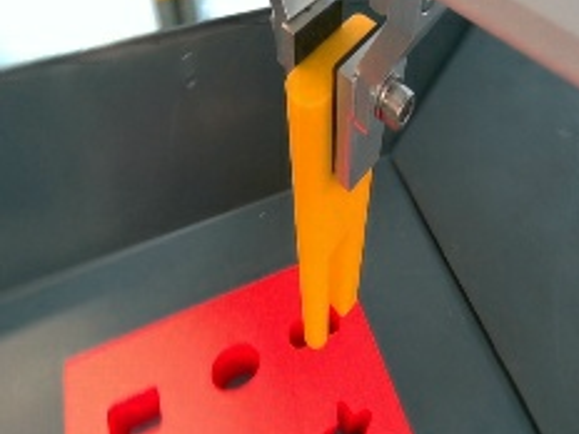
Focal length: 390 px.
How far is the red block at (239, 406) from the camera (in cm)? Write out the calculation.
True size ≈ 23.9 cm
Edges: (66, 406), (398, 406)
Apparent size = 398 − 66 = 332 px
Distance from the camera = focal length × true size ÷ apparent size = 390 × 23.9 ÷ 332 = 28.1 cm
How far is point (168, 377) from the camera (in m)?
0.287
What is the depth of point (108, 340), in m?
0.347
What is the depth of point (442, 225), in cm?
41.2
